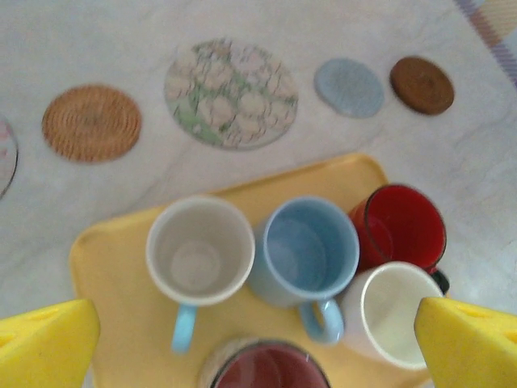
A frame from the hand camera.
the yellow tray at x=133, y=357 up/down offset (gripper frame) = Down: 7.6 inches.
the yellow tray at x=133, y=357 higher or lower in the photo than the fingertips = Lower.
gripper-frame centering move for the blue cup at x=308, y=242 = Right: 2.4 inches; down: 5.4 inches.
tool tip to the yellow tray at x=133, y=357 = 10.2 inches.
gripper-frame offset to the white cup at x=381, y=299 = Right: 5.3 inches; down: 6.8 inches; forward: 7.2 inches.
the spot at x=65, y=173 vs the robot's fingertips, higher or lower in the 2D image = Higher.
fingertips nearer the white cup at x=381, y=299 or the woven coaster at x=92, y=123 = The white cup.
